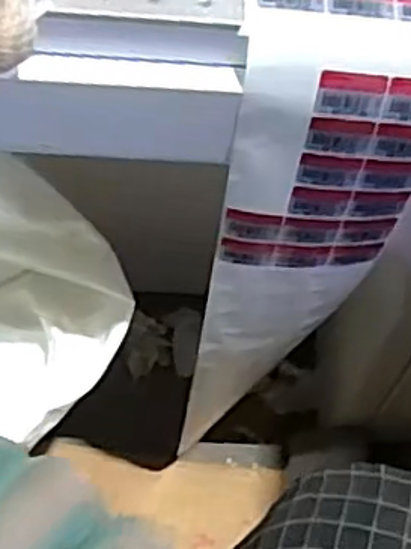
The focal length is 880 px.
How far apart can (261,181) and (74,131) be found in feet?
0.35

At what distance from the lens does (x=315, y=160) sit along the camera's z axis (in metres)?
0.48

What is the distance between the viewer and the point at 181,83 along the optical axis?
0.45 meters

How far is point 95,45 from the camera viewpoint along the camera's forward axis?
43.6 cm

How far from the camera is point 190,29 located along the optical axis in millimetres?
435

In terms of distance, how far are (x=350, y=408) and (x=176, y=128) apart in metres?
0.47

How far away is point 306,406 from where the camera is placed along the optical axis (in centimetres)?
107.2

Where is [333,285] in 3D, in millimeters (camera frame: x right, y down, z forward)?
(86, 7, 590)

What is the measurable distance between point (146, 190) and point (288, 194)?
1.604 feet

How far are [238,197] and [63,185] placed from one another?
0.51 m

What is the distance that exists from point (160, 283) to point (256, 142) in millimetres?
556

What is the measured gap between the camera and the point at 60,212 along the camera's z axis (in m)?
0.72

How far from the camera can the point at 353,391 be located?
848mm

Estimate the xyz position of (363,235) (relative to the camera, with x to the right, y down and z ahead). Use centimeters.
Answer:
(9.7, -2.4, 54.3)

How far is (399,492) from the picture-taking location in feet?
1.34

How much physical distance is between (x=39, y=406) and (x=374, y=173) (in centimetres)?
31.8

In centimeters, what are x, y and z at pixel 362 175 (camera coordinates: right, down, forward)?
(8.7, -5.5, 49.2)

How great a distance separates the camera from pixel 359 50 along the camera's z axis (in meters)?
0.44
